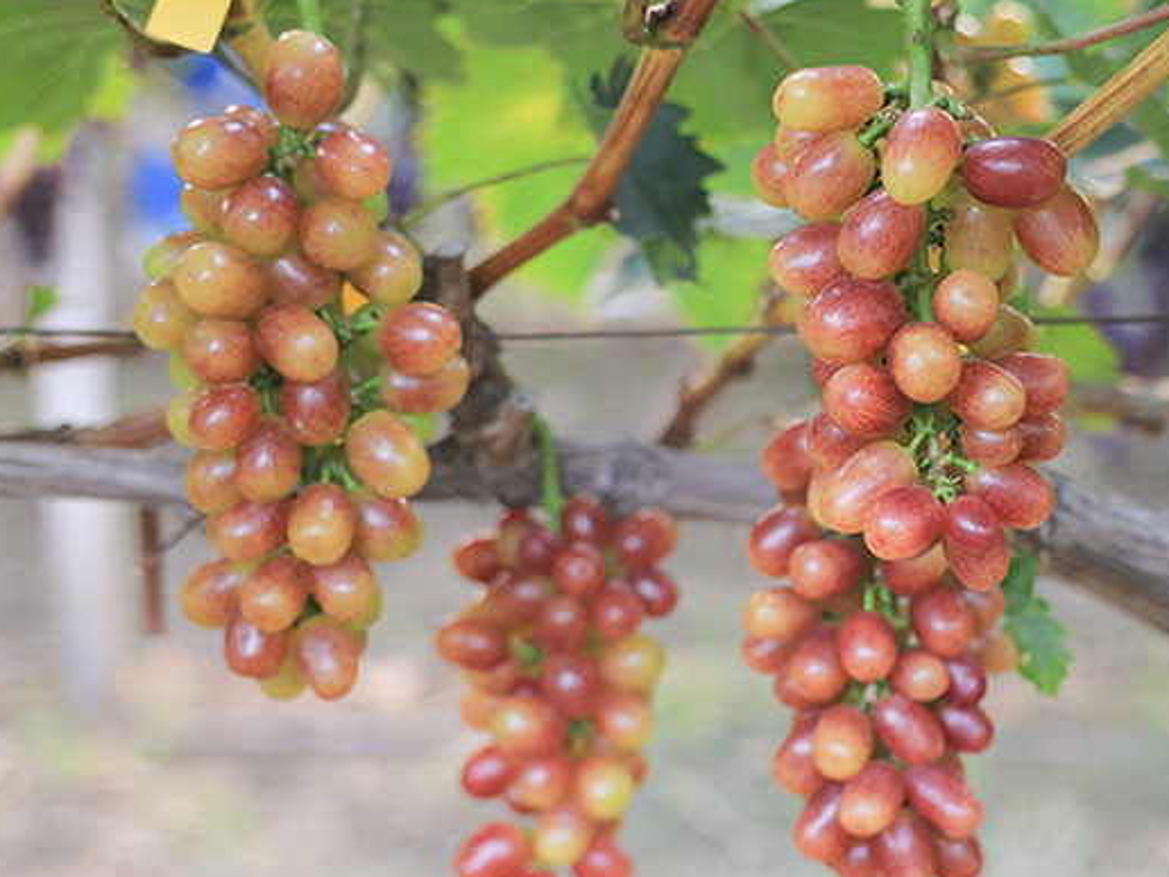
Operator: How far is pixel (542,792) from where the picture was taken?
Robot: Pixel (542,792) has a depth from the camera of 73.9 centimetres.
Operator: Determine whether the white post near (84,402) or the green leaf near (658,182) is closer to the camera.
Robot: Of the white post near (84,402) and the green leaf near (658,182), the shallower in depth is the green leaf.
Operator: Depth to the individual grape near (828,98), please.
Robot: The camera is separated from the individual grape near (828,98) by 54.7 centimetres.
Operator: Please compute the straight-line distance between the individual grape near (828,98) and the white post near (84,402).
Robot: The straight-line distance between the individual grape near (828,98) and the white post near (84,402) is 174.4 centimetres.
